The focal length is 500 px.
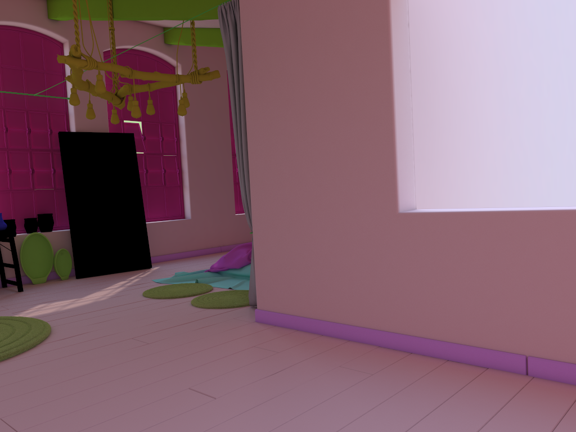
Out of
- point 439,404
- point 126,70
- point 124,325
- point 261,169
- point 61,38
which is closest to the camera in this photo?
point 439,404

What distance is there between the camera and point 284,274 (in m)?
4.03

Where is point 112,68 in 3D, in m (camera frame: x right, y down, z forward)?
(-1.71, -1.49, 4.85)

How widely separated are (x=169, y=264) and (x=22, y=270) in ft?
7.15

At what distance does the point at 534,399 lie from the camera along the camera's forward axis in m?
2.50

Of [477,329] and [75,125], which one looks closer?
[477,329]

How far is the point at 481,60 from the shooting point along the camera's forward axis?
4488 mm

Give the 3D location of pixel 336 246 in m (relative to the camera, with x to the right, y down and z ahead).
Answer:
(0.36, 0.18, 3.65)

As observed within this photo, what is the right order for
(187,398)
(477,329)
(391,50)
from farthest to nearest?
(391,50), (477,329), (187,398)

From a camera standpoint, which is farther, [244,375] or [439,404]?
[244,375]

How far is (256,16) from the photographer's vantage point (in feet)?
13.2

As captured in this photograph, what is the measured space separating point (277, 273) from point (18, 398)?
6.54 feet

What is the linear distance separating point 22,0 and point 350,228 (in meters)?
6.38

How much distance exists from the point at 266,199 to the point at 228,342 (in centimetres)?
118

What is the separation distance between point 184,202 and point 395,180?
6641 mm

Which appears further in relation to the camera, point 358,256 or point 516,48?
point 516,48

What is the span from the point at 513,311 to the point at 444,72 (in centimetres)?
202

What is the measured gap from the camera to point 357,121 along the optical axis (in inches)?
136

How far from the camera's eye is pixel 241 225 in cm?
1017

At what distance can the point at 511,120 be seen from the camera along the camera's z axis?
5.06 metres

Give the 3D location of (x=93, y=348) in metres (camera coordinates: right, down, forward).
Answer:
(-1.47, 0.96, 3.78)

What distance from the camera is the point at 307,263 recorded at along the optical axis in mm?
3856

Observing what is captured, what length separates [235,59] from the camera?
4.32m
